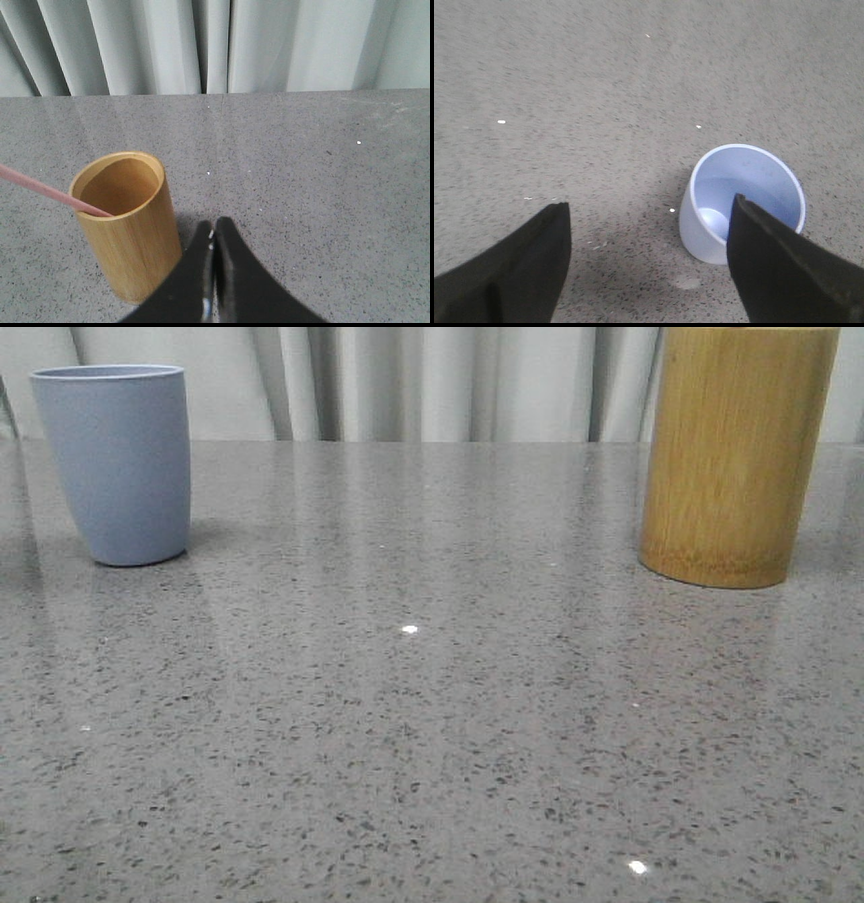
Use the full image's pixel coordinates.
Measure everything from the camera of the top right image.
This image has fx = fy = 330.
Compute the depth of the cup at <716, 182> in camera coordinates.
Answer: About 28.9 cm
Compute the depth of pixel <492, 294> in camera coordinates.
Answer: About 6.7 cm
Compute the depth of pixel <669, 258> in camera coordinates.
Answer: About 30.1 cm
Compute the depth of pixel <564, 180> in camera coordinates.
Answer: About 32.7 cm
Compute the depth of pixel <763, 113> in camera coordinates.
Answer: About 39.2 cm
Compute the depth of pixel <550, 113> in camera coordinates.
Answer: About 36.3 cm
